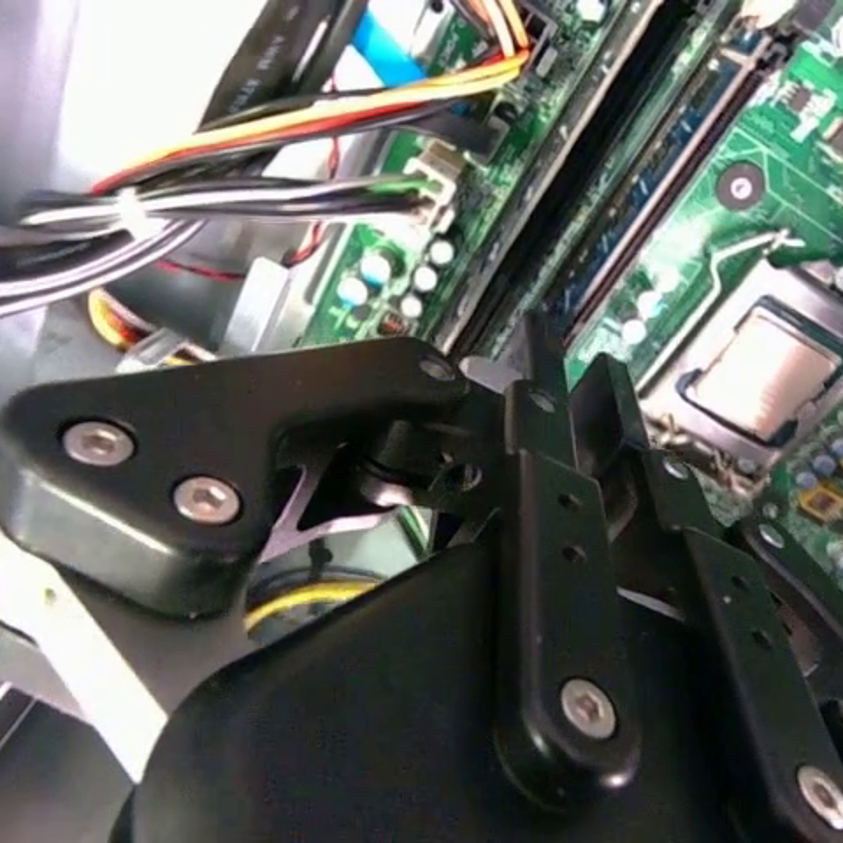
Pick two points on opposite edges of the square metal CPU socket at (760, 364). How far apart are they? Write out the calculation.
Real span ≈ 5.6 cm
Edges: (690, 435), (834, 291)
Apparent span = √((834 - 690)² + (435 - 291)²) = 204 px
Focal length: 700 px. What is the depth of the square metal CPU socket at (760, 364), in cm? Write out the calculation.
Distance from the camera = focal length · real span / apparent span = 700 · 5.6 / 204 = 19.2 cm
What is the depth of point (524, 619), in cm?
7.3
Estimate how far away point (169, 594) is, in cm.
7.0
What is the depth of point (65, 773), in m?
0.203
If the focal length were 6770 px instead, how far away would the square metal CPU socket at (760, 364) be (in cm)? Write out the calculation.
Distance from the camera = focal length · real span / apparent span = 6770 · 5.6 / 204 = 185.8 cm
